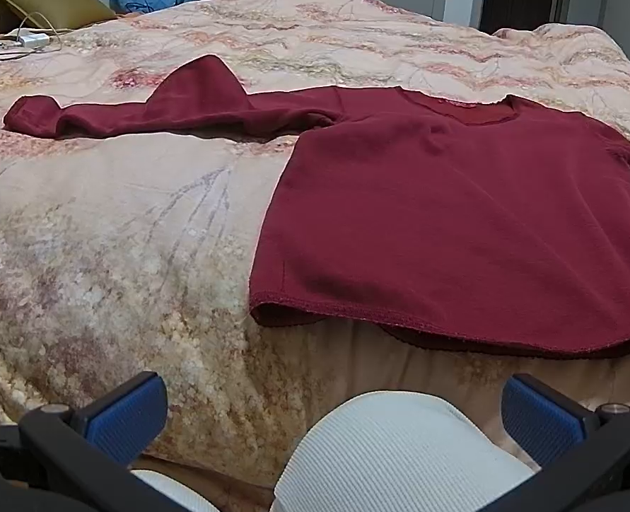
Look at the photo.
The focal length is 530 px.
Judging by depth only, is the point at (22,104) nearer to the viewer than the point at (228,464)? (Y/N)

N.

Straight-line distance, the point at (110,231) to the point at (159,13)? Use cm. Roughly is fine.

125 centimetres.

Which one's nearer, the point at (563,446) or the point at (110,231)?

The point at (563,446).

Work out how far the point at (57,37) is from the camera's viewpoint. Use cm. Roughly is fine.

98 centimetres.

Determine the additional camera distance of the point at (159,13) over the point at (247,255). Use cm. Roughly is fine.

100 centimetres.

